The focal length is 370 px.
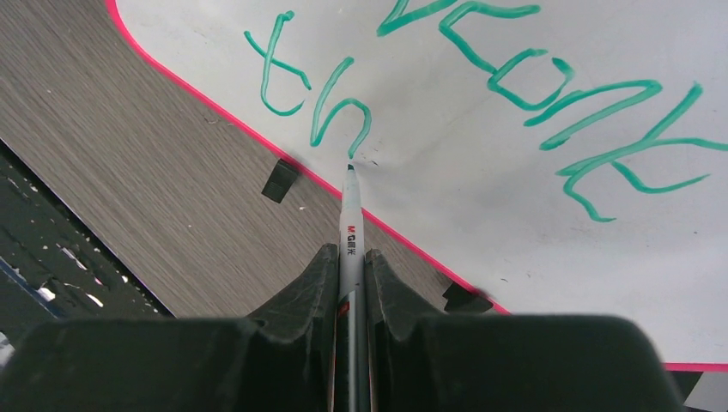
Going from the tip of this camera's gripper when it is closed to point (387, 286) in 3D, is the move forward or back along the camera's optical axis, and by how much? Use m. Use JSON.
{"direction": "back", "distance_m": 0.048}

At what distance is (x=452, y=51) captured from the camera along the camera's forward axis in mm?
120

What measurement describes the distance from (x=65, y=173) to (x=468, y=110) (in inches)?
10.04

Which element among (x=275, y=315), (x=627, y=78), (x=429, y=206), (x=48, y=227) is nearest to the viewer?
(x=275, y=315)

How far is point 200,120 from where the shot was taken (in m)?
0.233

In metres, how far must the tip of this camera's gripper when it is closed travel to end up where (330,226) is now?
0.107

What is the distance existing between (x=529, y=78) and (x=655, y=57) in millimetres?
31

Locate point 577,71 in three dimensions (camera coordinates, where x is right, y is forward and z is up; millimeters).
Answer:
(64, 108, 41)

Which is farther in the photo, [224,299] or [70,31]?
[224,299]

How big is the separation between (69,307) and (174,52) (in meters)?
0.207

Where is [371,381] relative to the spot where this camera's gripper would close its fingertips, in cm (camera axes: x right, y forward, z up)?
(0.6, -5.3, -2.6)

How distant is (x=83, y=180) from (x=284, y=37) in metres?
0.186

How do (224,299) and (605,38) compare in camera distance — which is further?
(224,299)

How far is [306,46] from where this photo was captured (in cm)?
14.6

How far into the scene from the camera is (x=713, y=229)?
127 millimetres

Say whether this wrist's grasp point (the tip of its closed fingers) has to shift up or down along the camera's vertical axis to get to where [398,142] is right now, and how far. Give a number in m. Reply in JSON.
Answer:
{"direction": "up", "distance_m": 0.048}

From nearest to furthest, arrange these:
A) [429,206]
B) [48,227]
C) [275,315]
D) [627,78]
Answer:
[275,315], [627,78], [429,206], [48,227]

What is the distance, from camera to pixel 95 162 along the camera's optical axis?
0.784 ft

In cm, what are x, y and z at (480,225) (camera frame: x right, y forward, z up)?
(6.0, 18.3, -0.7)

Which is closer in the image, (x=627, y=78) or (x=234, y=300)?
(x=627, y=78)

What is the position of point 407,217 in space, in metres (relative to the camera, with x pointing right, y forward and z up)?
(0.027, 0.206, -0.004)

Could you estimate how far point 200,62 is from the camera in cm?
18.2

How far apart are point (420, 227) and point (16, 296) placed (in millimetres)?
288

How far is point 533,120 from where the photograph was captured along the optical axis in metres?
0.126

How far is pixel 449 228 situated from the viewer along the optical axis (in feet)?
0.645

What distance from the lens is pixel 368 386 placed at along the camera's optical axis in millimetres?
95

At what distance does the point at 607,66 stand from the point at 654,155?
3.6 centimetres
